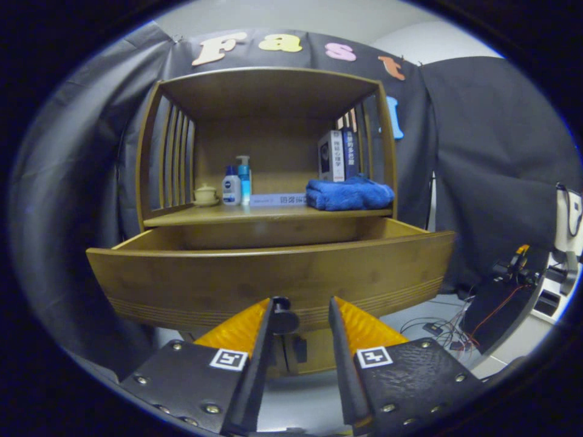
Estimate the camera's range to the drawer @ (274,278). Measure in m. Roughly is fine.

0.21m.

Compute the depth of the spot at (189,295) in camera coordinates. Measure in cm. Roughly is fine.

20cm.

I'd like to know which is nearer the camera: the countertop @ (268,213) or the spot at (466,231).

The countertop @ (268,213).

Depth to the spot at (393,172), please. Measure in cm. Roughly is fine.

39cm.

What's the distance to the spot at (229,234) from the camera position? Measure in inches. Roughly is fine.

19in.

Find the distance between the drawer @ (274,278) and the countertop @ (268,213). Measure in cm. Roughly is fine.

20cm.

